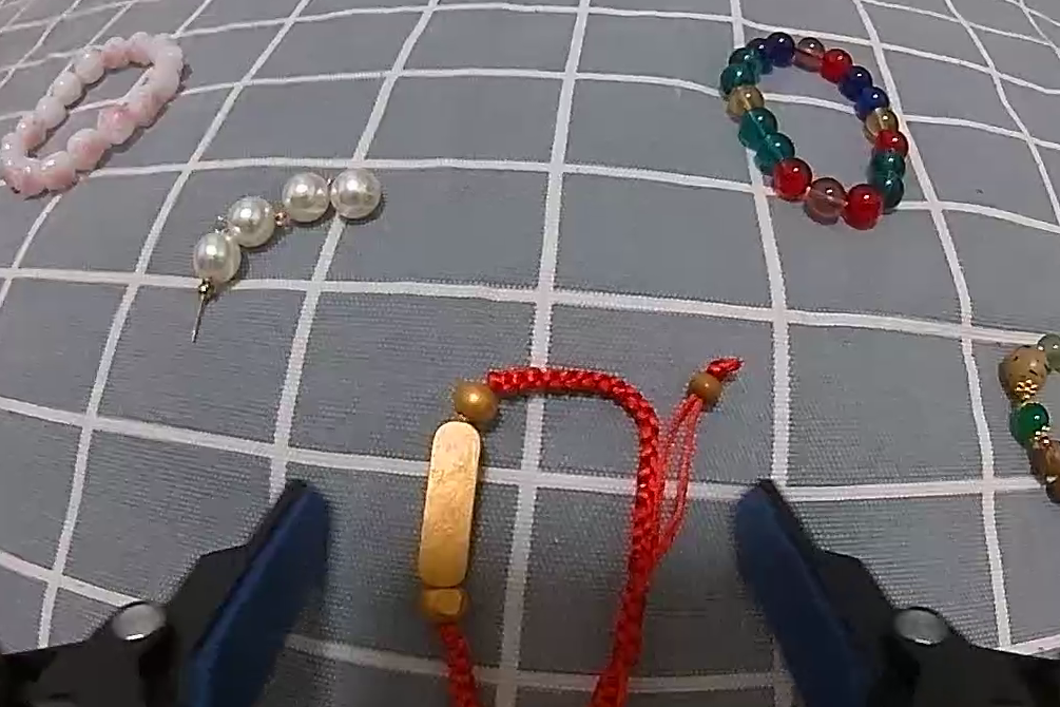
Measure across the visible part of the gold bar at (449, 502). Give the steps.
Physical size ≈ 3.0 cm
Edges: (439, 587), (459, 419)
Size in pixels = √((459 − 439)² + (587 − 419)²) = 169 px
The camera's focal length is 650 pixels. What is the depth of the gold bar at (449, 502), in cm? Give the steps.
Depth = focal length × physical size ÷ size in pixels = 650 × 3.0 ÷ 169 = 11.5 cm
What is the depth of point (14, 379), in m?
0.125
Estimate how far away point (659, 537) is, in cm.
11.0
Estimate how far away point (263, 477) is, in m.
0.116
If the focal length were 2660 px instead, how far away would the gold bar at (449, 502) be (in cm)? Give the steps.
Depth = focal length × physical size ÷ size in pixels = 2660 × 3.0 ÷ 169 = 47.2 cm
